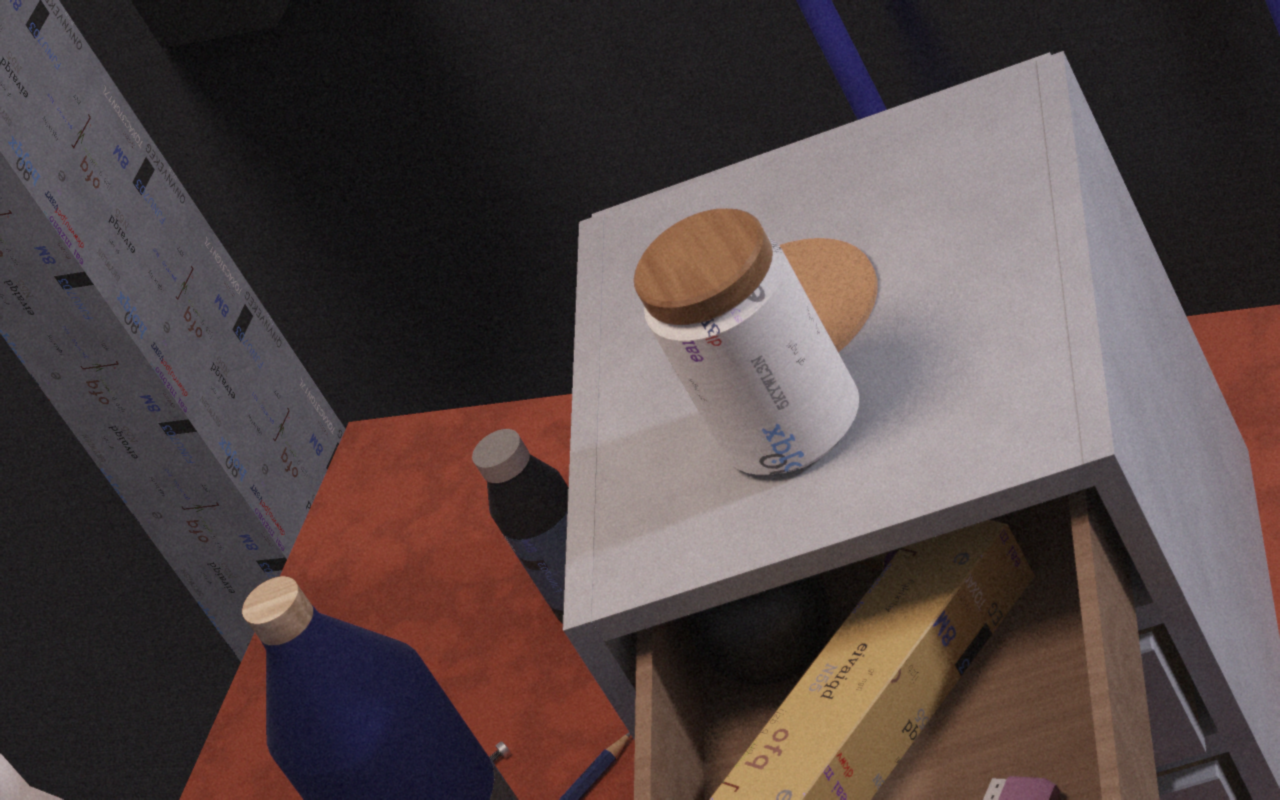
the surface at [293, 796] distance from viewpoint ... 2.18 m.
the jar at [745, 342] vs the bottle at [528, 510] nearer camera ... The jar.
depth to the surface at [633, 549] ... 1.74 m.
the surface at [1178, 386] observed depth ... 1.88 m.
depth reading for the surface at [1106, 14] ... 3.53 m.
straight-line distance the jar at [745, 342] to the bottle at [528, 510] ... 0.47 m.
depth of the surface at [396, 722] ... 1.81 m.
